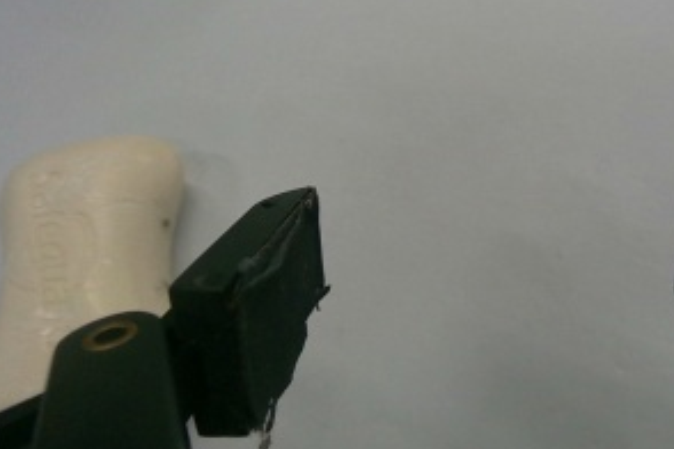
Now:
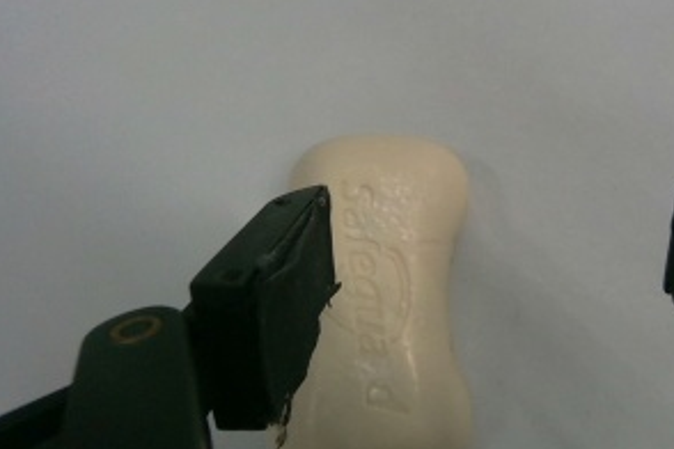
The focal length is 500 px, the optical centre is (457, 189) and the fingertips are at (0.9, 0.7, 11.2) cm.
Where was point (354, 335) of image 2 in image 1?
[36, 292]
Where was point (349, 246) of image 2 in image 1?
[36, 222]
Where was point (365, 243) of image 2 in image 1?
[51, 216]
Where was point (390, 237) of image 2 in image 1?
[75, 203]
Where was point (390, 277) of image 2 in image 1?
[75, 236]
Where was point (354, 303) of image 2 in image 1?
[39, 265]
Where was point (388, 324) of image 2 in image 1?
[72, 274]
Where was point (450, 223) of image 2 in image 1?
[149, 186]
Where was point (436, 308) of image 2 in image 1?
[132, 254]
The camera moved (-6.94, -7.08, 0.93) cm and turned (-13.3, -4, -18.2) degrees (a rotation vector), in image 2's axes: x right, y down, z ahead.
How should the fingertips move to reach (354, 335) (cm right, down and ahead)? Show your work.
Same point in image 1: (36, 292)
Lens distortion: small
Corrected for the turn = (36, 292) rotated by (13.3, 4, 18.2) degrees = (96, 50)
Parallax in y = 50 - 335 = -285 px
Pixels from centre = 50 - 189 = -139 px
Depth = (focal length * move down - pixels from centre * move ahead) / parallax = (500 * (-7.08) - (-139) * 0.93) / (-285) = (-3540 - (-129.27)) / (-285) = -3410.73 / (-285) = 12.0 cm
Right of the camera = (x - centre x) * depth / focal length = (354 - 457) * 12.0 / 500 = -2.5 cm
Down from the camera = (y - centre y) * depth / focal length = (335 - 189) * 12.0 / 500 = 3.5 cm
Offset = (right, down, depth) - fingertips = (-2.5, 3.5, 12.0) - (0.9, 0.7, 11.2) = (-3.4, 2.8, 0.8) cm
Between the fingers? no
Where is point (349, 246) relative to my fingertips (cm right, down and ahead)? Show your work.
Same point in image 1: (36, 222)
Lens distortion: small
Corrected for the turn = (36, 222) rotated by (13.3, 4, 18.2) degrees = (105, -19)
Parallax in y = -19 - 246 = -265 px
Pixels from centre = -19 - 189 = -208 px
Depth = (focal length * move down - pixels from centre * move ahead) / parallax = (500 * (-7.08) - (-208) * 0.93) / (-265) = (-3540 - (-193.44)) / (-265) = -3346.56 / (-265) = 12.6 cm
Right of the camera = (x - centre x) * depth / focal length = (349 - 457) * 12.6 / 500 = -2.7 cm
Down from the camera = (y - centre y) * depth / focal length = (246 - 189) * 12.6 / 500 = 1.4 cm
Offset = (right, down, depth) - fingertips = (-2.7, 1.4, 12.6) - (0.9, 0.7, 11.2) = (-3.6, 0.7, 1.4) cm
Between the fingers? maybe
